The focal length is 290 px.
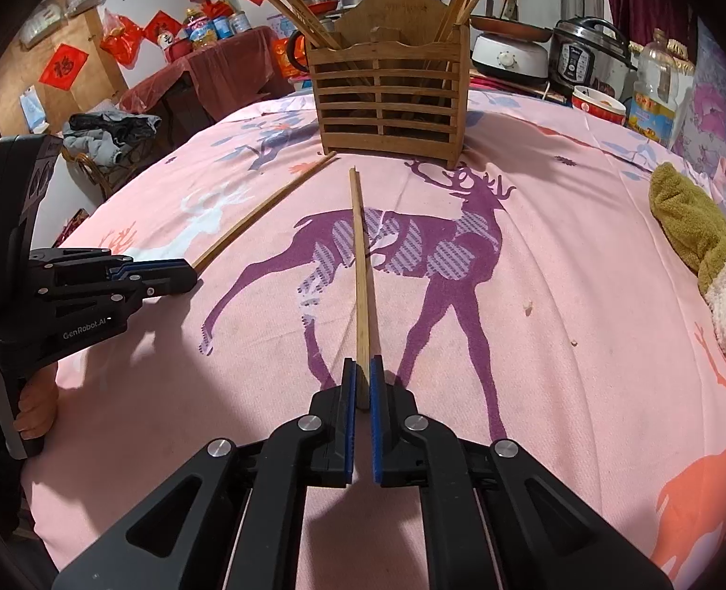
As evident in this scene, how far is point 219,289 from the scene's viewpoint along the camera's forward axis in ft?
0.554

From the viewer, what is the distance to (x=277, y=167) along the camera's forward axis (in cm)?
27.0

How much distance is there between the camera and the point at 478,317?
13.5 centimetres

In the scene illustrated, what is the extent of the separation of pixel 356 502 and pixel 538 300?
0.129 meters

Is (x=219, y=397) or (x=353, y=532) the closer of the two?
(x=353, y=532)

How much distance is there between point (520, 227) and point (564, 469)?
0.484 ft

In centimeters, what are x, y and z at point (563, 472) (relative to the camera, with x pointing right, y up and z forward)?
(8.3, -7.4, 8.1)

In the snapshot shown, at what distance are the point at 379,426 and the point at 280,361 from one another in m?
0.074

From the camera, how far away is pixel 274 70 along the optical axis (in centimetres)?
151.4

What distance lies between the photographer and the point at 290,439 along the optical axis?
0.218 ft

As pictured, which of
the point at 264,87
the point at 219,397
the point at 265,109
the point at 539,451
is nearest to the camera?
the point at 539,451

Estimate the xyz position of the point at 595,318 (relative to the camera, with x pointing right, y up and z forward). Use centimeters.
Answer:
(12.7, -1.3, 12.1)

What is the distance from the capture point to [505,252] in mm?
157

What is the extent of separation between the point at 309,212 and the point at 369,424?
0.156 metres

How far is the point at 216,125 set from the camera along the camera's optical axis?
49.1cm

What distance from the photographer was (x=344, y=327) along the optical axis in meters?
0.142

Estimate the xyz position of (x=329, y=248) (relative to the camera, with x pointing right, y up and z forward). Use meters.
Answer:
(-0.021, 0.029, 0.180)

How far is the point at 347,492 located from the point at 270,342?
81mm

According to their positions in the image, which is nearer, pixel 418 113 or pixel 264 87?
pixel 418 113

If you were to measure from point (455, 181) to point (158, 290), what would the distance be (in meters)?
0.235

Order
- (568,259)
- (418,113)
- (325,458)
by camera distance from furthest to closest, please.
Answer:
(418,113) > (568,259) > (325,458)

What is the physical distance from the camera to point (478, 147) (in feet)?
0.834

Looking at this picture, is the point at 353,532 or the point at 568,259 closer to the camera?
the point at 353,532
